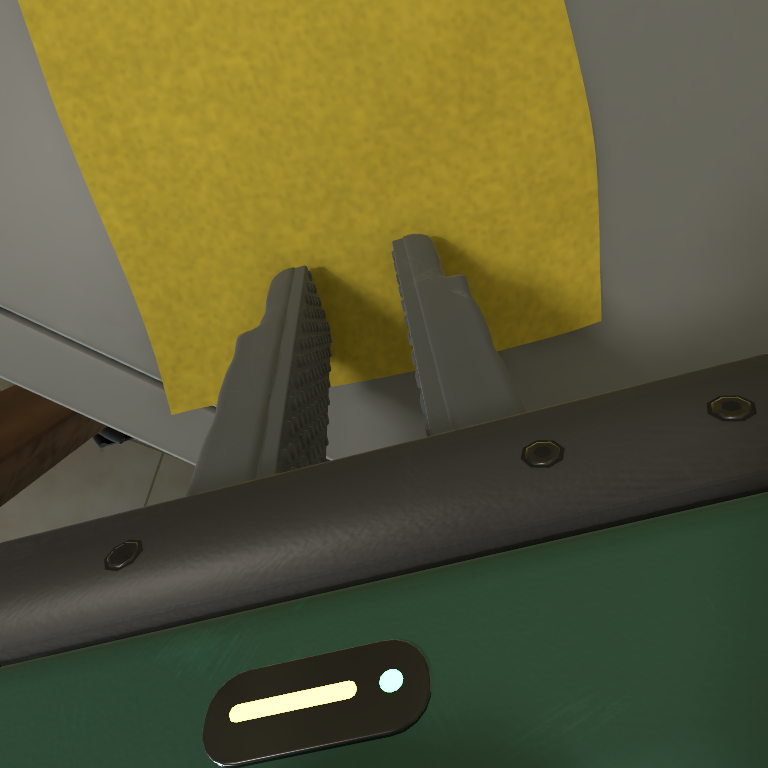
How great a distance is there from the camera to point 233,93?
0.173 meters

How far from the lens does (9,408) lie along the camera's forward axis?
43.0 cm

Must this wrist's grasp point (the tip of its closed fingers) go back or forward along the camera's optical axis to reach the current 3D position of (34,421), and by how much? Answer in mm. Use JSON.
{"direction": "forward", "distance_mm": 247}

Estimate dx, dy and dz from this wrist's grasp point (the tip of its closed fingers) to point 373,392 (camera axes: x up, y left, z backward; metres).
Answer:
(-0.031, -0.004, -0.013)

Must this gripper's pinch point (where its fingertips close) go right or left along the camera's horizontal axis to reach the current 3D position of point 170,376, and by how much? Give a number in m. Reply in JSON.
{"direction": "left", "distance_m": 0.060}

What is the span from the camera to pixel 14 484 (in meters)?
0.415

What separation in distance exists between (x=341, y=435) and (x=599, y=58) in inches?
5.22

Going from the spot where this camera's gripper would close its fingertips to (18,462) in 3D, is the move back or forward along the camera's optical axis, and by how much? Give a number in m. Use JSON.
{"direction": "forward", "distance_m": 0.221}

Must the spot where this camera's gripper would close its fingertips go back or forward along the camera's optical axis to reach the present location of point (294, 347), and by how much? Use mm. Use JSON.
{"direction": "back", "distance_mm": 48}

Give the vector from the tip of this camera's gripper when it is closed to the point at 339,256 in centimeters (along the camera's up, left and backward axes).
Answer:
(1.0, 0.6, -0.1)

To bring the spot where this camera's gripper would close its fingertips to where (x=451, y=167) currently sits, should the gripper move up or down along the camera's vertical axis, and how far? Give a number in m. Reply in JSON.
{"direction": "up", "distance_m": 0.034}

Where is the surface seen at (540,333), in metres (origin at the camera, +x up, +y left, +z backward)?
(0.015, -0.048, -0.188)

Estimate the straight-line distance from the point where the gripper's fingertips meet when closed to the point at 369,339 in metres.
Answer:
0.016

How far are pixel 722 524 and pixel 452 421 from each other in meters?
0.046

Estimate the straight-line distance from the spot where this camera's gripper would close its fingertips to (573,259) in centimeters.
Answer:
6.4

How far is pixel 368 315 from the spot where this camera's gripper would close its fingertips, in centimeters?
0.9

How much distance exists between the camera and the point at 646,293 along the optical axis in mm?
188

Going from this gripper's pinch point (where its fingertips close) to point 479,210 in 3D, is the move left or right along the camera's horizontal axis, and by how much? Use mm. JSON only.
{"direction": "right", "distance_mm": 35}

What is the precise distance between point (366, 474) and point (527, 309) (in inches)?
4.93

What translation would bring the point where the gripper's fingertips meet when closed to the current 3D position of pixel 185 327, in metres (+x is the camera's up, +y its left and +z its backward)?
(-0.011, 0.054, -0.007)
